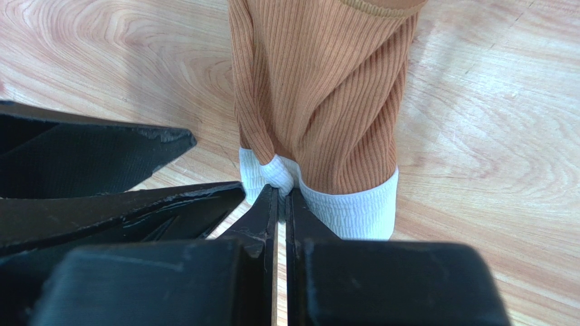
A string stretched from the spot at pixel (x=128, y=52) to the underwear seen at (x=320, y=95) would measure 119 mm.
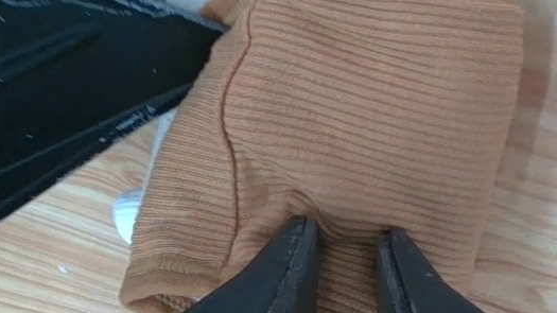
A string stretched from the spot at pixel (x=150, y=279) to the underwear seen at (x=361, y=107) would measure 57 mm.
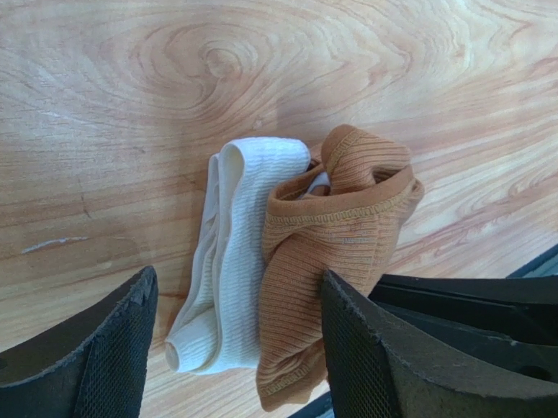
A string stretched from the spot at pixel (x=154, y=174) to the underwear seen at (x=330, y=238) would measure 59 mm.
